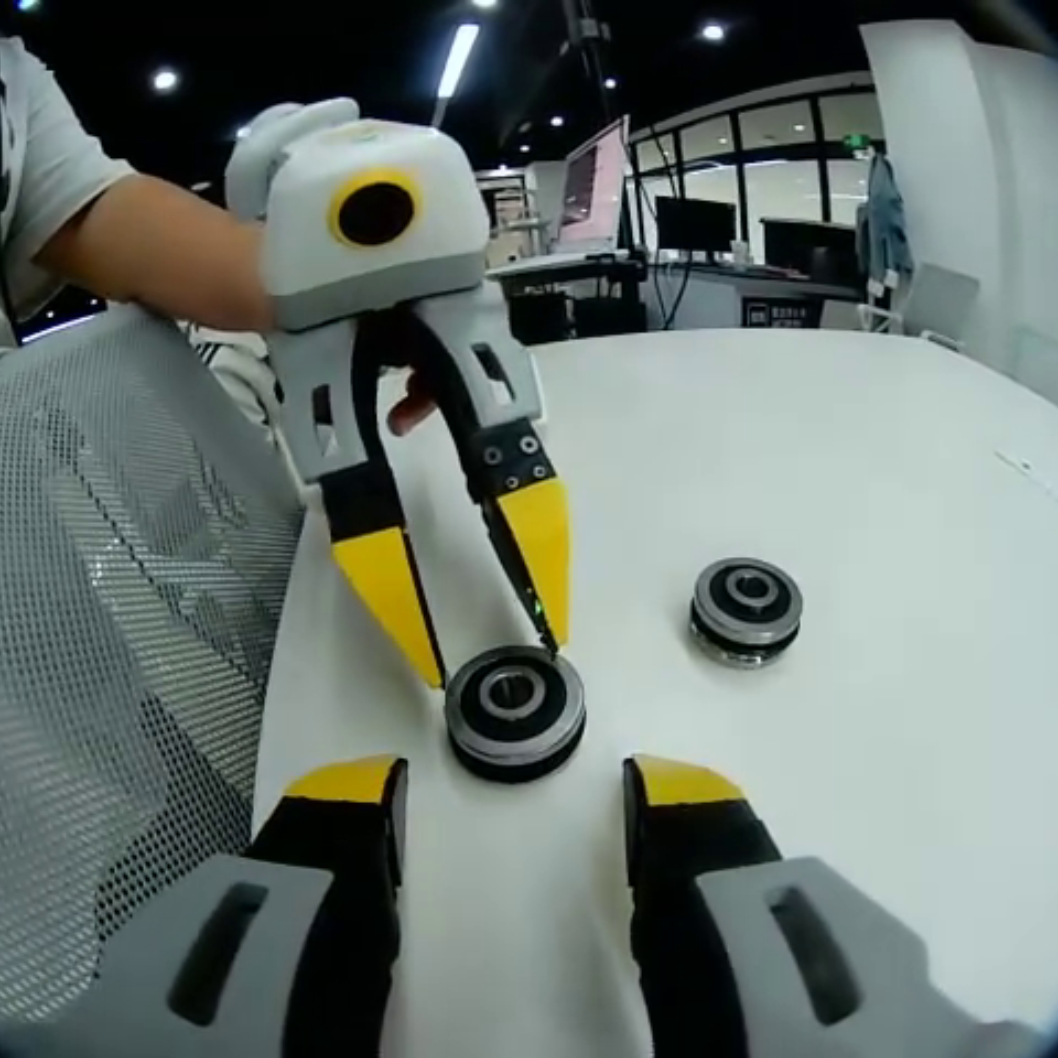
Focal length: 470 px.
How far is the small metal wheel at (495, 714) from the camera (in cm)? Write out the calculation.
True span ≈ 4.0 cm
Opposite edges: (446, 714), (585, 714)
Span in the image = 585 − 446 = 139 px
Depth = focal length × true span / span in the image = 470 × 4.0 / 139 = 13.5 cm
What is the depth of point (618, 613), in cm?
17.8
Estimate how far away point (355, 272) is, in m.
0.122
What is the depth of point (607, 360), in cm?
48.7
